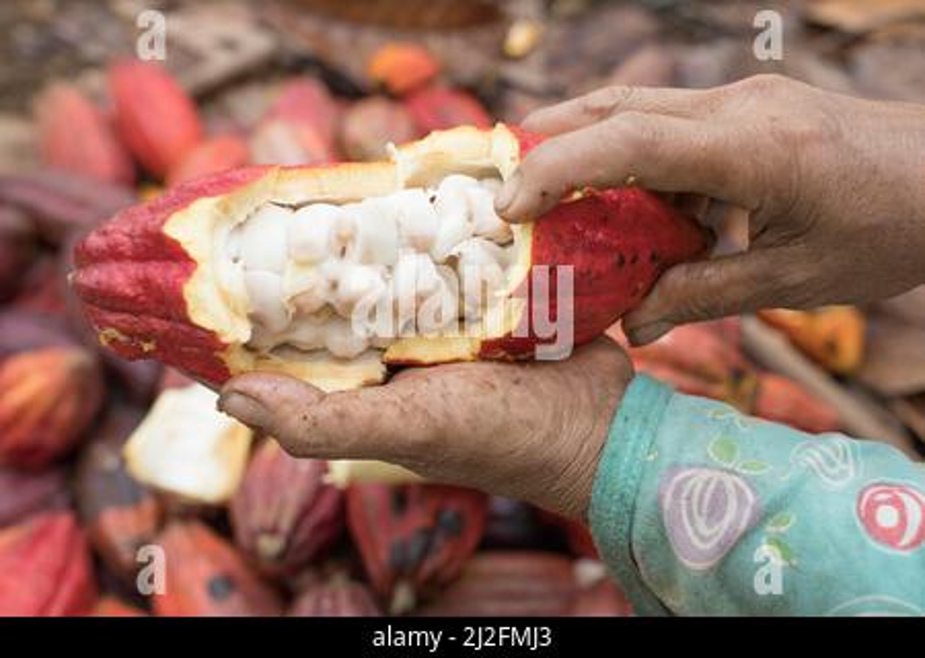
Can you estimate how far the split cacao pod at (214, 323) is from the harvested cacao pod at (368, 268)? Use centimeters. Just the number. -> 5.3
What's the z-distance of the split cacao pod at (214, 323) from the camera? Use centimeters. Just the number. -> 52.3
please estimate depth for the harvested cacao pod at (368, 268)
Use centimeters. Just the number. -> 54.5
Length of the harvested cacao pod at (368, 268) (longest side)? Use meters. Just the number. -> 0.195
